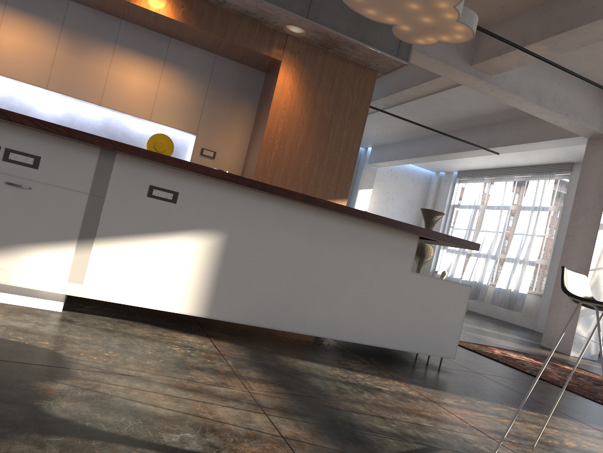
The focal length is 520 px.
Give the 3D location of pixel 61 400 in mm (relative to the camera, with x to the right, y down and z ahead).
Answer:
(-833, 517, 1657)

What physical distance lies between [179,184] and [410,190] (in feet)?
47.0

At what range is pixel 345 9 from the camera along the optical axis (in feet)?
16.5

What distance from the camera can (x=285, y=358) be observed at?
302 centimetres

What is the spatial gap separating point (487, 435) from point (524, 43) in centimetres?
500

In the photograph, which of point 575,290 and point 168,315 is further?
point 168,315

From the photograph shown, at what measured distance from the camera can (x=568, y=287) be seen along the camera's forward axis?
2.20 metres

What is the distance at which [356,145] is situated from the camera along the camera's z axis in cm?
570

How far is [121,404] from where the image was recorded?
1.75 m

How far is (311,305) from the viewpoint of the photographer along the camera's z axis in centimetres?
334

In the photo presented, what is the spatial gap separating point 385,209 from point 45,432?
50.5 feet

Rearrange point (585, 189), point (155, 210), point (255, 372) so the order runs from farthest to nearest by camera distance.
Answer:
point (585, 189) → point (155, 210) → point (255, 372)

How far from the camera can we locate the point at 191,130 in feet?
18.2

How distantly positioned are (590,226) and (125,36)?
6859mm

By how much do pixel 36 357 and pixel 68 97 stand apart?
3.91 metres

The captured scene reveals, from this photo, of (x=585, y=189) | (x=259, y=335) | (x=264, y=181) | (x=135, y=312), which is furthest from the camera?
(x=585, y=189)

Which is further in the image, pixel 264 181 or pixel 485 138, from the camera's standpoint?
pixel 485 138

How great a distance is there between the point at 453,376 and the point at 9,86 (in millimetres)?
4894

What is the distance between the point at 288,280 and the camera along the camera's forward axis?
327 centimetres

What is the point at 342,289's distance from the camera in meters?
3.42

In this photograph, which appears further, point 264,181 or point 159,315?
point 264,181

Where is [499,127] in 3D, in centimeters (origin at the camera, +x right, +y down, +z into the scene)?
(354, -223, 1049)

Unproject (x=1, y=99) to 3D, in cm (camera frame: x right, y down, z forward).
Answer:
(-314, -135, 507)
